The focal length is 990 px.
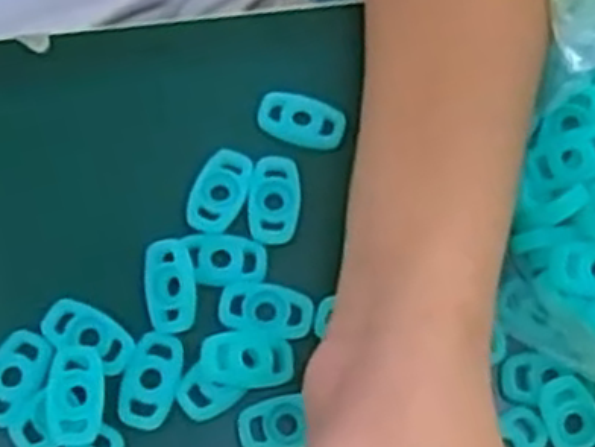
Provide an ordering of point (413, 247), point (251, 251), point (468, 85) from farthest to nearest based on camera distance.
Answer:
1. point (251, 251)
2. point (468, 85)
3. point (413, 247)

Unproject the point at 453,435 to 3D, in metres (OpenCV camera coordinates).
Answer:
(0.039, 0.054, 0.253)

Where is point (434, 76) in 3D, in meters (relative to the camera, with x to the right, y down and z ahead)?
(0.044, -0.047, 0.319)

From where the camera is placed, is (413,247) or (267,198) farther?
(267,198)

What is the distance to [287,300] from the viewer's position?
0.34 m

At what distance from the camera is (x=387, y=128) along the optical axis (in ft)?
1.06

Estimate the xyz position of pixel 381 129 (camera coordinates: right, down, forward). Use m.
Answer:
(0.028, -0.031, 0.325)

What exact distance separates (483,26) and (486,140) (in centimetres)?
4.2

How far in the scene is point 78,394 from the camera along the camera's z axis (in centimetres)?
32.6

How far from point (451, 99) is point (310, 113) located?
2.85 inches

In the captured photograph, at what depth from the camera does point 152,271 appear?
343 millimetres

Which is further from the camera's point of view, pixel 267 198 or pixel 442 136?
pixel 267 198

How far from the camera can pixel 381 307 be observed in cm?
27.2

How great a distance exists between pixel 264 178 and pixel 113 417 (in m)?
0.10

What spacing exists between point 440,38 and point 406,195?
0.06m

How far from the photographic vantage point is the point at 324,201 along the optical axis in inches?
14.51

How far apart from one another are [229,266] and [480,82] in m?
0.11

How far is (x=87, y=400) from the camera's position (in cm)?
32.5

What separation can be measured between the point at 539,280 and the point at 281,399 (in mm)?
96

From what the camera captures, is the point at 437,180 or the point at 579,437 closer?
the point at 437,180

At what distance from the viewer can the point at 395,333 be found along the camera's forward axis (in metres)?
0.26

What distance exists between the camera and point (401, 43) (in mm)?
334

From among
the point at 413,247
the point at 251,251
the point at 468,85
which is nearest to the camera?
the point at 413,247
